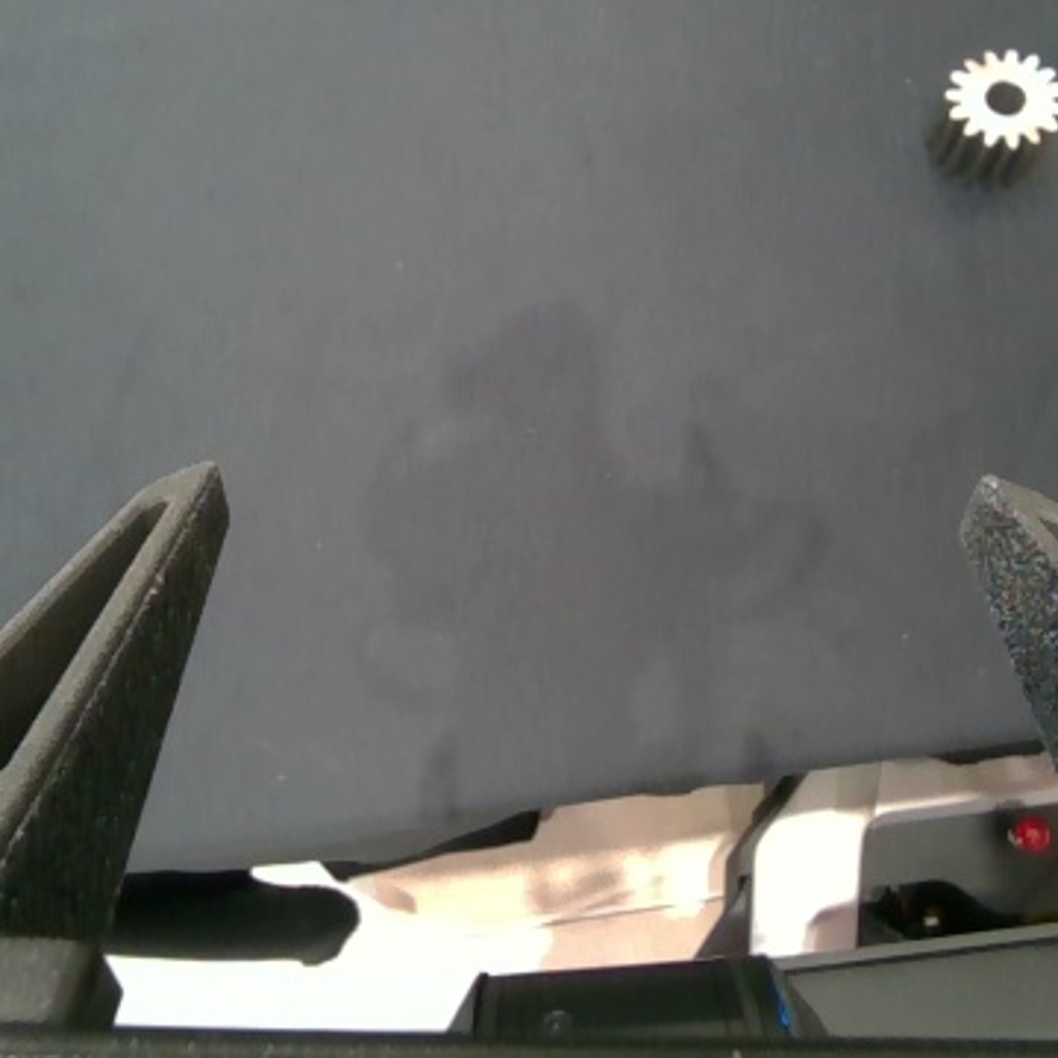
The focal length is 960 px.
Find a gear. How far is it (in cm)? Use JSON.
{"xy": [997, 127], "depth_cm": 34.8}
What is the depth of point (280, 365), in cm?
37.4
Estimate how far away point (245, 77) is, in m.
0.41
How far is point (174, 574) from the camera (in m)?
0.10
